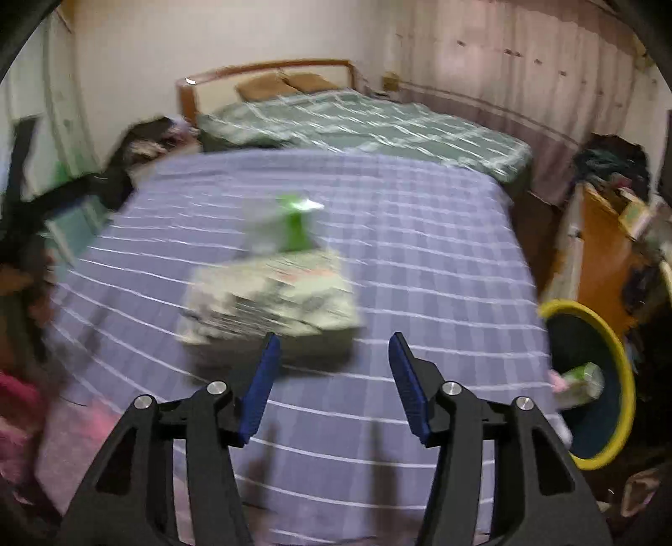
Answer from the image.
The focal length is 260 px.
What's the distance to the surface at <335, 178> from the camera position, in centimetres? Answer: 35.5 centimetres
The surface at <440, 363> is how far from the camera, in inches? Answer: 6.5 inches
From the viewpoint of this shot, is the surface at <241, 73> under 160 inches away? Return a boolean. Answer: true
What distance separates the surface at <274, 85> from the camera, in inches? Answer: 70.8 inches
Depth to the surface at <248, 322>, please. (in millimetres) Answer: 157 millimetres
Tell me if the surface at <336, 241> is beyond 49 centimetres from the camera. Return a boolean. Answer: false
